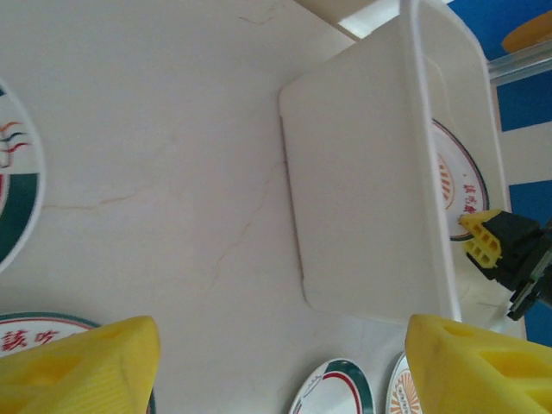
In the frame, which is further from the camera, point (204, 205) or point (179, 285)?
point (204, 205)

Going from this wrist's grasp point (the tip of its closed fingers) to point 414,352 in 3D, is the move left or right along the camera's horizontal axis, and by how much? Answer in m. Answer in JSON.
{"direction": "right", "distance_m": 0.035}

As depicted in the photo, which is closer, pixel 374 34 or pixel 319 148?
pixel 374 34

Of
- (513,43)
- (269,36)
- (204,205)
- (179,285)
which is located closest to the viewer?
(179,285)

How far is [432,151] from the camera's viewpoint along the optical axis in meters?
0.269

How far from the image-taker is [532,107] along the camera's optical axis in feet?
2.135

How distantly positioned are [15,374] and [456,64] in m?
0.506

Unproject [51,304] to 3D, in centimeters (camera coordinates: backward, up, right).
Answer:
(-22.8, -6.6, -15.3)

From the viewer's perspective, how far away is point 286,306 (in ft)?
1.258

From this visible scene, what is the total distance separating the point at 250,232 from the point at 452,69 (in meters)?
0.335

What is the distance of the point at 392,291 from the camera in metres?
0.309

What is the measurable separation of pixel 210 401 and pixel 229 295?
0.094 m

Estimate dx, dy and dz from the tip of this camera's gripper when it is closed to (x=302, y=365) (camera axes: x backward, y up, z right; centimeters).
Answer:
(-29.6, -14.8, 2.8)

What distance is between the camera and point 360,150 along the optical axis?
32.3 cm

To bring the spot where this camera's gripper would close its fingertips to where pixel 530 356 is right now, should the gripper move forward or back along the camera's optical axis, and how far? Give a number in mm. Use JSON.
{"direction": "back", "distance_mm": 25}

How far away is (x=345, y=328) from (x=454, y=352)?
411mm

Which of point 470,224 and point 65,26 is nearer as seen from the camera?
point 65,26

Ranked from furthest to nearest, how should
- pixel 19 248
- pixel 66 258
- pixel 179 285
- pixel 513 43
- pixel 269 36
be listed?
pixel 513 43
pixel 269 36
pixel 179 285
pixel 66 258
pixel 19 248

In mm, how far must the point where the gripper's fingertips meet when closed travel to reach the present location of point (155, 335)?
35

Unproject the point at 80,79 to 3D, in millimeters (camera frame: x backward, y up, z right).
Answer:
(-257, 97, -150)

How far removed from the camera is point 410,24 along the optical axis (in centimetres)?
27.0

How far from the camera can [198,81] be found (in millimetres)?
332

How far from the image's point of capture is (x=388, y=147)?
29.9 cm

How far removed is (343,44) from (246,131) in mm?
271

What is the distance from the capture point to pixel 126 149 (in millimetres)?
276

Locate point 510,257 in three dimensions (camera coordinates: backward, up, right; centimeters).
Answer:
(-32.2, -4.9, 22.4)

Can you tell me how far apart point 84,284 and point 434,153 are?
0.284 meters
